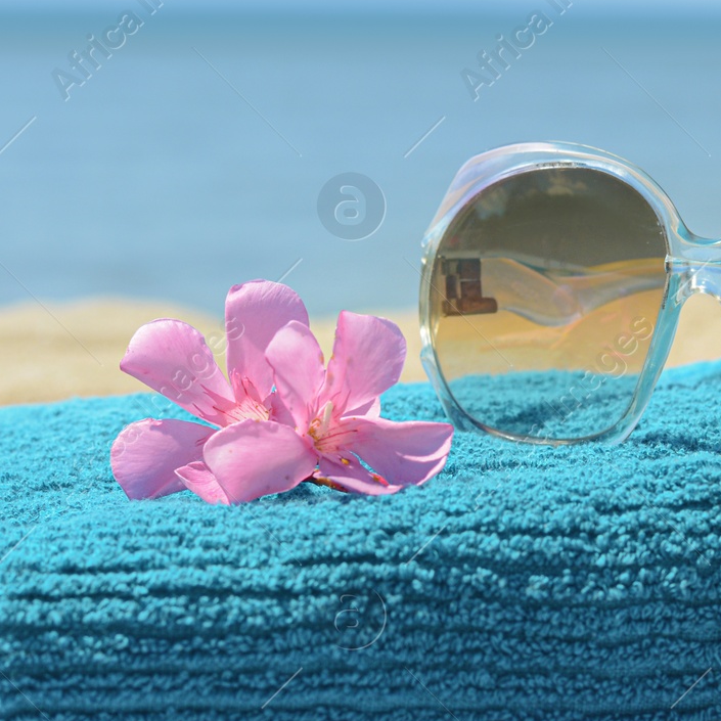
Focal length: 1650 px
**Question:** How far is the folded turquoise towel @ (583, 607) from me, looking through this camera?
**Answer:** Approx. 30.9cm

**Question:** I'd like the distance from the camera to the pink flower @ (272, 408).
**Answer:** Approx. 34.2cm

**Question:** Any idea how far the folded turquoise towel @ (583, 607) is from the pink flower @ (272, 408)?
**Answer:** Approx. 8.1cm

